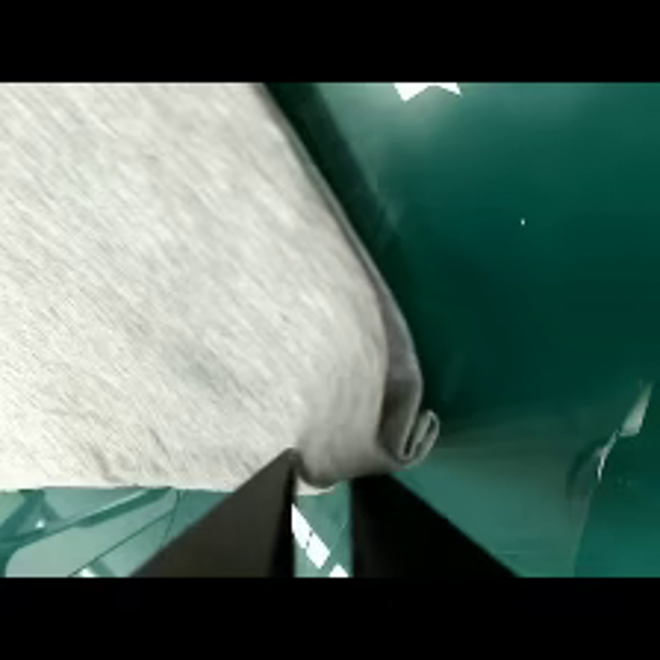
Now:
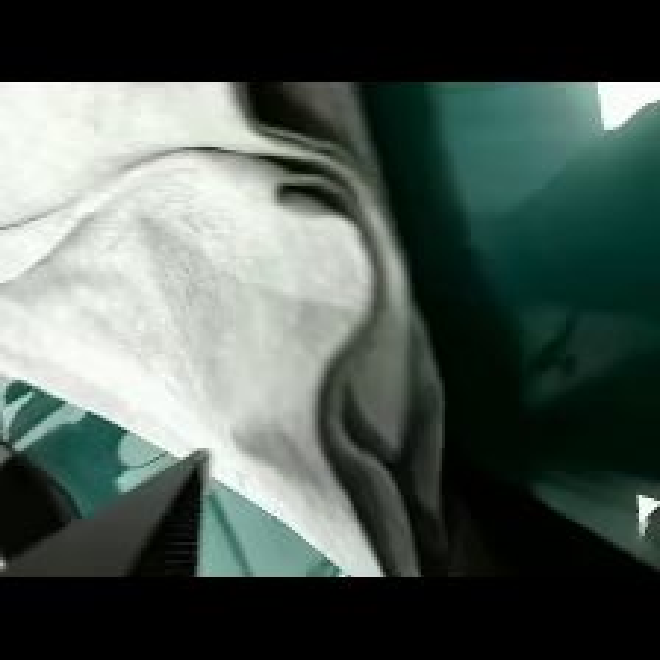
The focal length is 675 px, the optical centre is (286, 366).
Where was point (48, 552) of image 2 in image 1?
on the gripper
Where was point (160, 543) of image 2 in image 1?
on the gripper
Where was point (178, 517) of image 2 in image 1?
on the gripper
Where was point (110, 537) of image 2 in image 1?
on the gripper
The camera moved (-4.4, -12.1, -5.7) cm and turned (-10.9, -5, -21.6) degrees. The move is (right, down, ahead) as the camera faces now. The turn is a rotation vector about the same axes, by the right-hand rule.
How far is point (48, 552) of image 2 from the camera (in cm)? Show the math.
Same point in image 1: it moves with the camera, so can't triangulate
Estimated depth ≈ 11.3 cm
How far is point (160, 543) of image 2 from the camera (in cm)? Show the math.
Same point in image 1: it moves with the camera, so can't triangulate
Estimated depth ≈ 13.1 cm
